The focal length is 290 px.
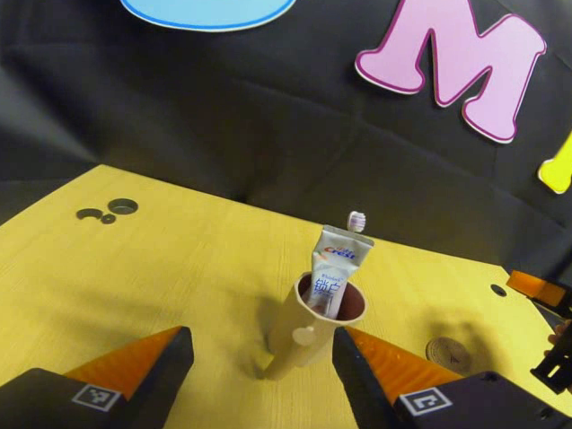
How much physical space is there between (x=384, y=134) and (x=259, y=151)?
214mm

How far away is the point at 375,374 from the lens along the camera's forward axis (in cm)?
9.7

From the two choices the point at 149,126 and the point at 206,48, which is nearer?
the point at 206,48

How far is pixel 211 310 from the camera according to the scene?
30.9cm

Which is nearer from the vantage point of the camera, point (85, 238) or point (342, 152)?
point (85, 238)

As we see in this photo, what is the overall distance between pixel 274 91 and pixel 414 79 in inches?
8.78

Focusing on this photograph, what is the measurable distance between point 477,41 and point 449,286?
52.3cm

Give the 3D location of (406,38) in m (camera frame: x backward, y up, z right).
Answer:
(-0.328, 0.297, 0.187)

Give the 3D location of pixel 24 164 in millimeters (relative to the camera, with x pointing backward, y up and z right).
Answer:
(-391, 110, -522)

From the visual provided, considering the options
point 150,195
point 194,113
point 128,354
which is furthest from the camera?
point 150,195

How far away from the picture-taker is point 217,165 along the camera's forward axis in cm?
50.1

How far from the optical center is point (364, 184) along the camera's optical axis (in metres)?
0.510

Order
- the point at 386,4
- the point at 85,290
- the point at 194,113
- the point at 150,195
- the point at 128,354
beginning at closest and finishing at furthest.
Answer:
1. the point at 128,354
2. the point at 85,290
3. the point at 386,4
4. the point at 194,113
5. the point at 150,195

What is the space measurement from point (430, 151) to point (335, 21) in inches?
11.59

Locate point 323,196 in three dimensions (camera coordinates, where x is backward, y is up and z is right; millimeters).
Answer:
(-534, 39, 71)

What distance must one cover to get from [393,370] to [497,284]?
0.697 meters

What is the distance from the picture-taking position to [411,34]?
32.3 cm

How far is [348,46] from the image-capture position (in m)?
0.347

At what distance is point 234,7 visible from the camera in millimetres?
303

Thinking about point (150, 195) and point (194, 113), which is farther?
point (150, 195)

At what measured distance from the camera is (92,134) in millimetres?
440

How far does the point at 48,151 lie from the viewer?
413 mm

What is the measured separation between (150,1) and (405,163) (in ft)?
1.725
